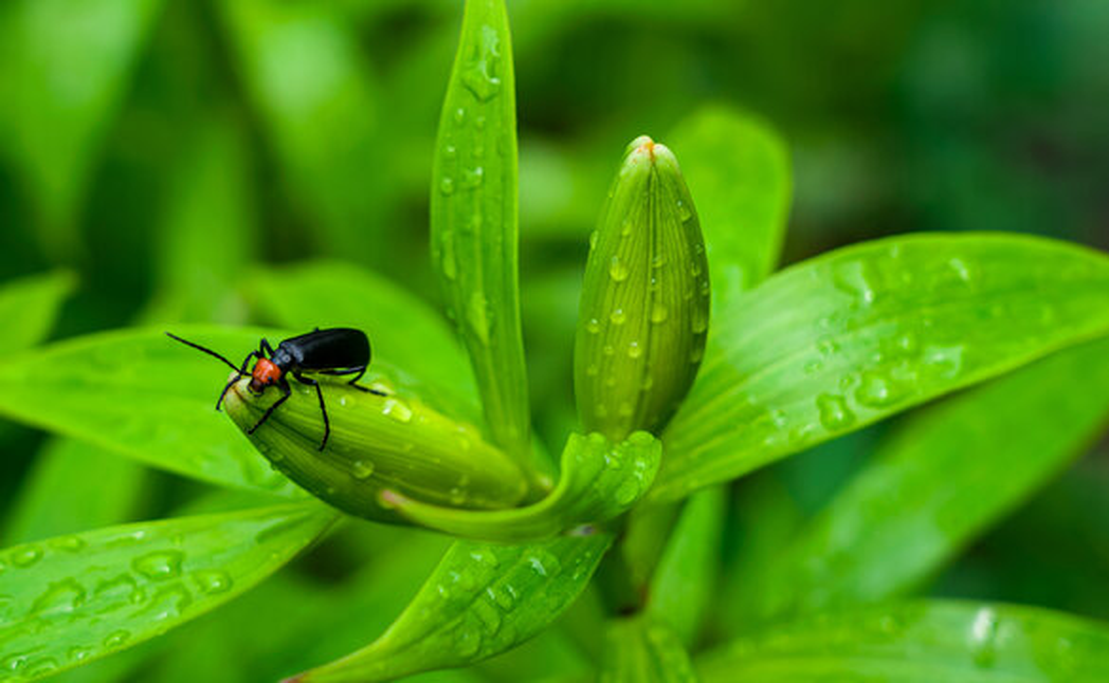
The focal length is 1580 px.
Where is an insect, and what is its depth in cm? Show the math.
Location: (298, 363)
Edges: (171, 338), (368, 357)
Size in the image = √((368 - 171)² + (357 - 338)²) = 198 px
Real size ≈ 1.8 cm
Depth = focal length × real size / size in the image = 1580 × 1.8 / 198 = 14.4 cm
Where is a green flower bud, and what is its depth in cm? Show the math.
Location: (643, 300)
Edges: (624, 437), (658, 145)
Size in the image = √((658 - 624)² + (437 - 145)²) = 294 px
Real size ≈ 2.5 cm
Depth = focal length × real size / size in the image = 1580 × 2.5 / 294 = 13.4 cm
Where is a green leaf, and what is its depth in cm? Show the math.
Location: (567, 503)
Edges: (400, 515), (656, 463)
Size in the image = √((656 - 400)² + (515 - 463)²) = 261 px
Real size ≈ 2.1 cm
Depth = focal length × real size / size in the image = 1580 × 2.1 / 261 = 12.7 cm
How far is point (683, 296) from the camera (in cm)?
13.4
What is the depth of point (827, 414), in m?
0.143
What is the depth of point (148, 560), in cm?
14.0
